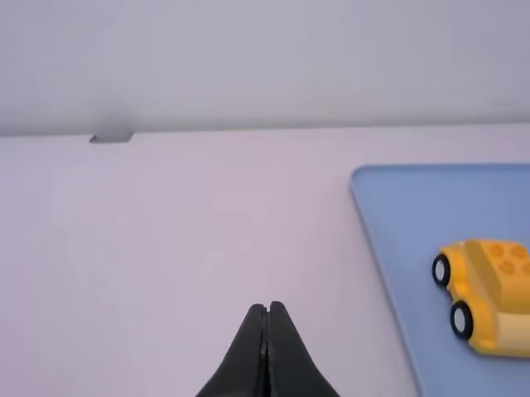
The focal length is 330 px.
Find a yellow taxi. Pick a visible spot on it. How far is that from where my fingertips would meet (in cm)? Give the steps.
Where the fingertips would meet: at (268, 321), depth ~ 9.5 cm
Yellow taxi: at (496, 289), depth ~ 22.8 cm
Ahead = object depth - fingertip depth = 22.8 - 9.5 = 13.3 cm
Right of the fingertips ~ 16.3 cm
Down from the fingertips ~ 2.7 cm
Total distance = sqrt(ahead**2 + right**2 + down**2) = sqrt(13.3**2 + 16.3**2 + 2.7**2) = 21.2 cm
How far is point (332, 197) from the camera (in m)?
0.395
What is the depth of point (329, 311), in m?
0.274
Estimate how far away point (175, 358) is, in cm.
24.5
